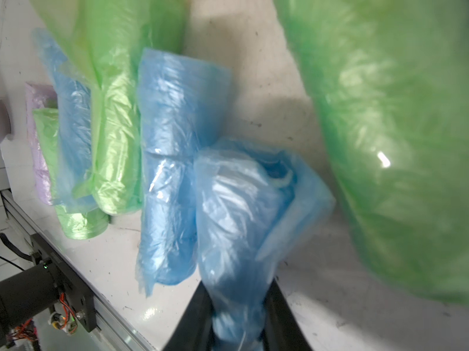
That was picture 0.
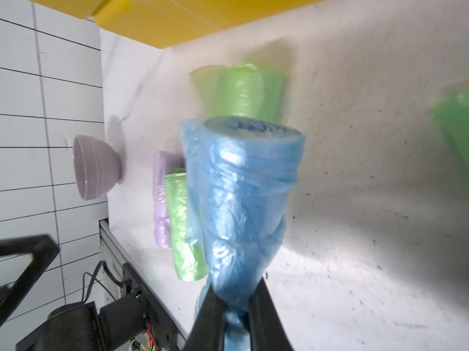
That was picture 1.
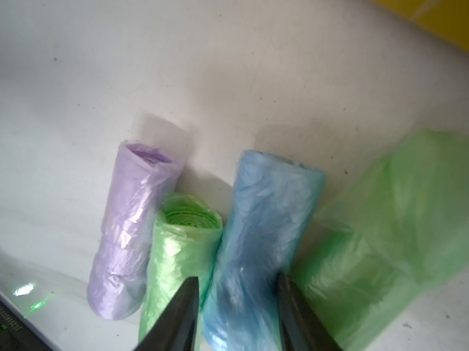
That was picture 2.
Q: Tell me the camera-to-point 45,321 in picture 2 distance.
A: Roughly 7.4 in
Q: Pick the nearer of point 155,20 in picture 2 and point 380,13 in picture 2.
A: Point 380,13 in picture 2
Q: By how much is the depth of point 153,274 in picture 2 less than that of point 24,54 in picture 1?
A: 11.7 in
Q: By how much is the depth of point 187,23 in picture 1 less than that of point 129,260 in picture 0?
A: 1.1 in
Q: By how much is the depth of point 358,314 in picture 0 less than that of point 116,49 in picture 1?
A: 11.0 in
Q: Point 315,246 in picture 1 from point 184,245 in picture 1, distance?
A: Roughly 4.8 in
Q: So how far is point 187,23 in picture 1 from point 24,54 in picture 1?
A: Roughly 18.7 in
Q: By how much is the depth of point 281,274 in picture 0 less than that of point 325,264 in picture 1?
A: 1.0 in
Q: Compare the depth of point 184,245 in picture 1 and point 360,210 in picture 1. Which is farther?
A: Point 184,245 in picture 1
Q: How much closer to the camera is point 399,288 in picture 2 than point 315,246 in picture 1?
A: 2.3 in
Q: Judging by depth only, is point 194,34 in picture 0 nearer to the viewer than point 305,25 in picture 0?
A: No
